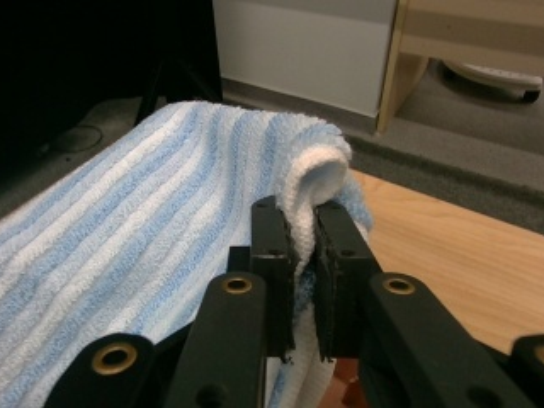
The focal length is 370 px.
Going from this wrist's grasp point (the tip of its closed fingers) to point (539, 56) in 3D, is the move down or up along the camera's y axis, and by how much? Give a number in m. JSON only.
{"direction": "up", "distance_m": 0.412}

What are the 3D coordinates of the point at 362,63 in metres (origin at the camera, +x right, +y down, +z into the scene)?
(0.311, -0.481, 1.270)

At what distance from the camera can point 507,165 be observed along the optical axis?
1.261 metres

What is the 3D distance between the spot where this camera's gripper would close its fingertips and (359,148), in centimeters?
133.6

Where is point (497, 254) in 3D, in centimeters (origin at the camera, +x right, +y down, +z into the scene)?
(19.0, 4.2, 31.6)

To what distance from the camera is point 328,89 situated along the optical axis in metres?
1.402

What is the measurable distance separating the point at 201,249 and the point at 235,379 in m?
0.102

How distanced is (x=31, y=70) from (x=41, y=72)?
30 mm

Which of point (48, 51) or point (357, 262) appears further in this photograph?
point (48, 51)

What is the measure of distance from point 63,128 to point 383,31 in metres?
1.150

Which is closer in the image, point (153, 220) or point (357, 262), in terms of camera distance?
point (357, 262)

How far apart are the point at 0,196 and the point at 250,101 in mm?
1026

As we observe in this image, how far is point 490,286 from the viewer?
295mm

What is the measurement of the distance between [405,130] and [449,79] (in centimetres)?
47.9

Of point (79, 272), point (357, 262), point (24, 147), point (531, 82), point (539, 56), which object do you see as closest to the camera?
point (357, 262)

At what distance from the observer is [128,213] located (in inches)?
6.22

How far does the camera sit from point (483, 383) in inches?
1.85

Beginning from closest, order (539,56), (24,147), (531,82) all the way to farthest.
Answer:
(539,56), (24,147), (531,82)

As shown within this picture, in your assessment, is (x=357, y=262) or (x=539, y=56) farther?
(x=539, y=56)

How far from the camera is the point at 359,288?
7.6cm

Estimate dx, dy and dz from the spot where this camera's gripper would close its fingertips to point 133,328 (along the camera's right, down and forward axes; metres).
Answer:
(-0.055, 0.038, 0.018)

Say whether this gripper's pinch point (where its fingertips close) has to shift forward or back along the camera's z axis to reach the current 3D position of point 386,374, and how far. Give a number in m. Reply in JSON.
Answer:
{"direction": "back", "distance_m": 0.047}

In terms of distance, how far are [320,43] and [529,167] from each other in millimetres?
822

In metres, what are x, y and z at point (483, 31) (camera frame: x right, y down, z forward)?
(0.599, -0.489, 1.053)

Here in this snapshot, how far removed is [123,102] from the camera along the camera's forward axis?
1.679 m

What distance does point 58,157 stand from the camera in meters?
1.445

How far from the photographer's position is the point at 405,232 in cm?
33.7
